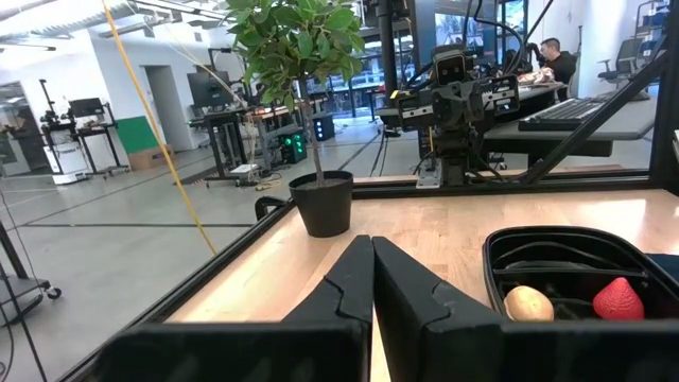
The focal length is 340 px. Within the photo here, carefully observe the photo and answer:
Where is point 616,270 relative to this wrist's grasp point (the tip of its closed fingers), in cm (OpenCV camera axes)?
(27.3, 5.9, 24.0)

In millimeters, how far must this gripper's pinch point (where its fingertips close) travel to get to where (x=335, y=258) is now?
442

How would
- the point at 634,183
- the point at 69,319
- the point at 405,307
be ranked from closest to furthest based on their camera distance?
the point at 405,307
the point at 634,183
the point at 69,319

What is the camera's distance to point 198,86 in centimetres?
489.4

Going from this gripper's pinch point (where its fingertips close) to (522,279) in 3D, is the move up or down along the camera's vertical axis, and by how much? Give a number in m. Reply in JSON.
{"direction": "down", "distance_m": 0.073}

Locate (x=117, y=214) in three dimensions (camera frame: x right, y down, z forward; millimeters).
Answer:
(-2679, 250, 4052)

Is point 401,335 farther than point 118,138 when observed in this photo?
No

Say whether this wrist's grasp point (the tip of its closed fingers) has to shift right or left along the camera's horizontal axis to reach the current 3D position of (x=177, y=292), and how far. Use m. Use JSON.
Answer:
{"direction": "left", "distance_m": 0.240}

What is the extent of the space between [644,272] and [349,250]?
390mm

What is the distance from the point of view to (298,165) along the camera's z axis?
5284 millimetres

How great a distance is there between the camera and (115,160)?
20.031 ft

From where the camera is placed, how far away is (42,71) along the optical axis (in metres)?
5.614

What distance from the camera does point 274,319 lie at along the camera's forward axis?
1.359 feet

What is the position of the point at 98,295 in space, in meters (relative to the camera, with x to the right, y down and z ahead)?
(-1.633, 0.680, 2.272)

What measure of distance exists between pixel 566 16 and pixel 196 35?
219.50 inches

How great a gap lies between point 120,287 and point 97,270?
0.509 meters

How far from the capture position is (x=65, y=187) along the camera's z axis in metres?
5.681

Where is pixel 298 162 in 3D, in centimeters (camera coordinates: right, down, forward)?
(-69.7, -49.5, 550.0)

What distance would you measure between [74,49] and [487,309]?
7686 mm

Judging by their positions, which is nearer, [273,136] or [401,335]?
[401,335]

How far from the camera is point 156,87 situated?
242.27 inches

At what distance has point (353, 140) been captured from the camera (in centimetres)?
537.6

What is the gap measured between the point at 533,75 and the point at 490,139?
52.9 centimetres

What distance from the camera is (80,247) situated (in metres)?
3.175

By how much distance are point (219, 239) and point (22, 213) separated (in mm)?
3578

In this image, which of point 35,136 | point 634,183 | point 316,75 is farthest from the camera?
point 35,136
